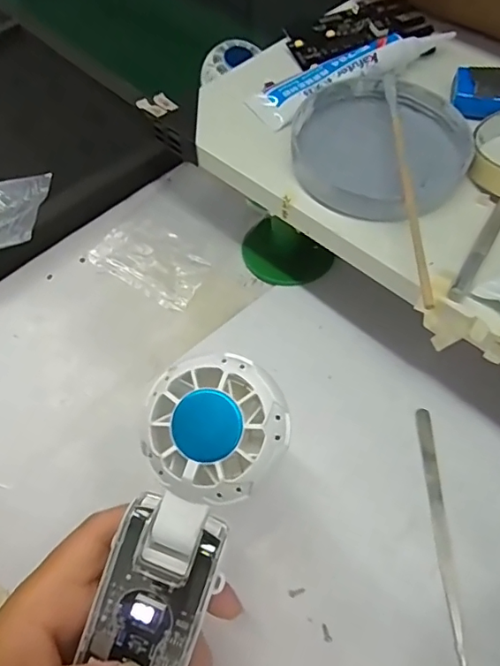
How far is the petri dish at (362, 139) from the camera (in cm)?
29.3
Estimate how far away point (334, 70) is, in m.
0.326
